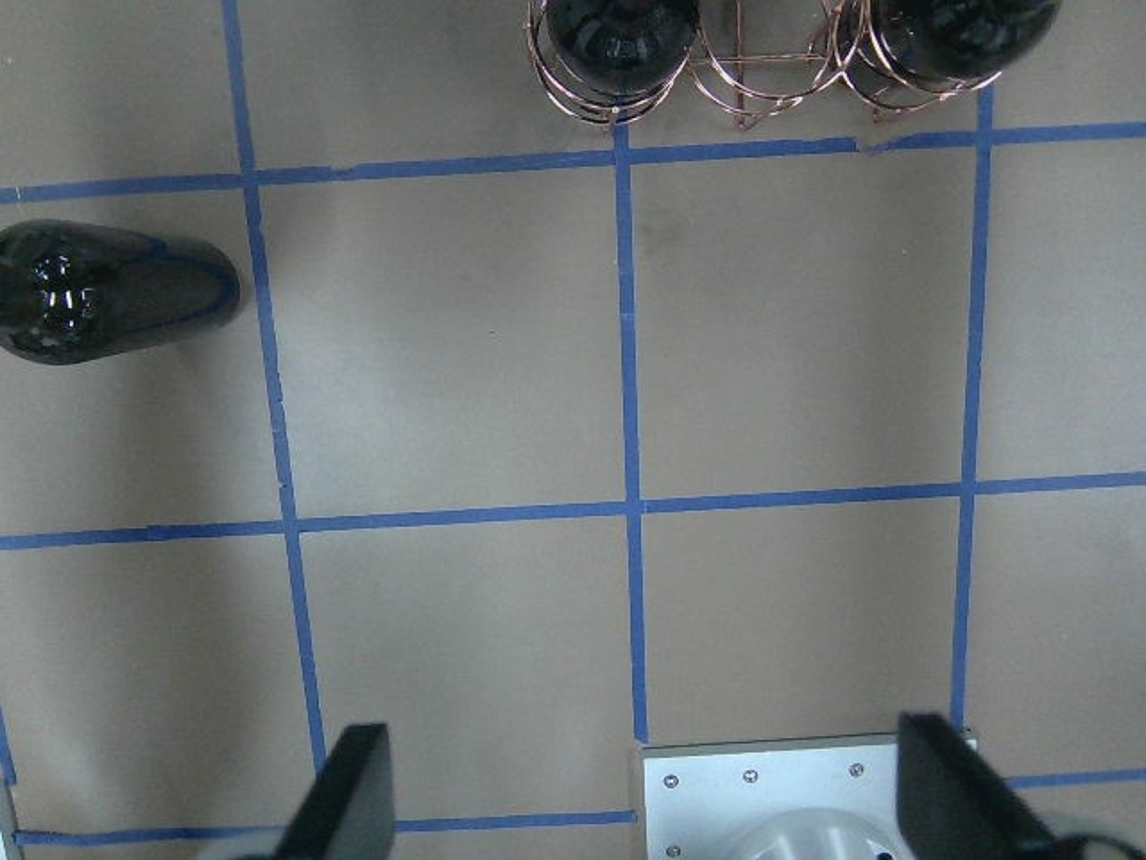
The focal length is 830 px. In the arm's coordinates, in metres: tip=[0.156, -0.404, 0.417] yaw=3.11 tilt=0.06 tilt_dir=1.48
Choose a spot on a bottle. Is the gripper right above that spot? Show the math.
Bottle: at (90, 291)
Where the gripper would land: (597, 421)
Gap right in the image ≈ -0.245 m
Gap up in the image ≈ 0.093 m
Image right, in the arm's axes = (cos(yaw), sin(yaw)) = (cos(3.11), sin(3.11)) = (-1.000, 0.032)
Image up, in the arm's axes = (-sin(yaw), cos(yaw)) = (-0.032, -1.000)
Move = gap right × image right + gap up × image up = -0.245 × (-1.000, 0.032) + 0.093 × (-0.032, -1.000) = (0.242, -0.101) m
New position = tip + move = (0.156, -0.404) + (0.242, -0.101) = (0.398, -0.505) m
Distance to move = √(0.242² + (-0.101)²) = 0.262 m
Lined up (within 0.02 m)? 0.262 ≥ 0.02, so no
